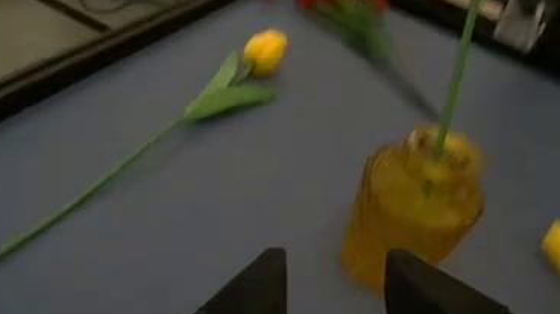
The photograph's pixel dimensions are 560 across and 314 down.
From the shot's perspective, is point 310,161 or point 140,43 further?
point 140,43

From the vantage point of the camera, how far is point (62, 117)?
388 mm

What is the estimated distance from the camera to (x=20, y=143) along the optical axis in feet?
1.176

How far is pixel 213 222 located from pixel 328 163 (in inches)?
4.68

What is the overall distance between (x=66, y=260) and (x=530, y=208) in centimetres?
36.8

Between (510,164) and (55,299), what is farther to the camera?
(510,164)

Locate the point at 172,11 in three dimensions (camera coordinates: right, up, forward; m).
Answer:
(-0.111, 0.150, 0.525)

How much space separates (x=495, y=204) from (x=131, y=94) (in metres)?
0.325

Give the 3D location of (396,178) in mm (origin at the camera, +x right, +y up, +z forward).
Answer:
(68, -13, 283)

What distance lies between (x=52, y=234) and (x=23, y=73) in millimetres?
154

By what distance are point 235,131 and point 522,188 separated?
263 mm

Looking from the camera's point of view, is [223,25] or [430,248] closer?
[430,248]

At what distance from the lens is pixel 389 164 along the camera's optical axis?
0.291 metres

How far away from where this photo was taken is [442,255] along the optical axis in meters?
0.289

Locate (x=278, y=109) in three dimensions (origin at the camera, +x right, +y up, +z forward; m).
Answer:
(-0.001, 0.042, 0.452)

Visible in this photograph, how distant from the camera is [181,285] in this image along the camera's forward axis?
0.295m

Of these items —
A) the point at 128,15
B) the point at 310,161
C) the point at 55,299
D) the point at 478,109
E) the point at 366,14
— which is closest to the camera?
the point at 55,299

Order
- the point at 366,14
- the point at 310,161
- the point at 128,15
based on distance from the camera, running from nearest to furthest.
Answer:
the point at 310,161 → the point at 366,14 → the point at 128,15

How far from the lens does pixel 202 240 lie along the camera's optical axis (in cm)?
32.5

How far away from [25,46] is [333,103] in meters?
1.878

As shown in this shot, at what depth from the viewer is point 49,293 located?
10.82 inches

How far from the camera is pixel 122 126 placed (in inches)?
15.50

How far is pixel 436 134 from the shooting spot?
0.288 m
